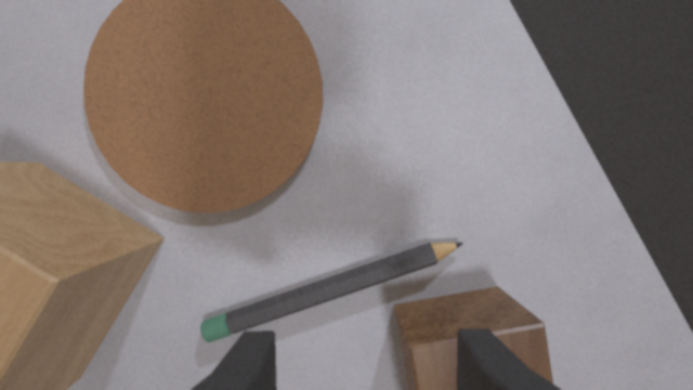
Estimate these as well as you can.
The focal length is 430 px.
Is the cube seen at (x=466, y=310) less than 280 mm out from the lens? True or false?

true

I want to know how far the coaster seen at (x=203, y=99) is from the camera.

about 180 mm

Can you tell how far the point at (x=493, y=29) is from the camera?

about 182 mm

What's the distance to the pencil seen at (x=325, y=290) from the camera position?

about 180 mm

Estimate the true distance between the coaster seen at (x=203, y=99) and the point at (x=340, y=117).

about 58 mm

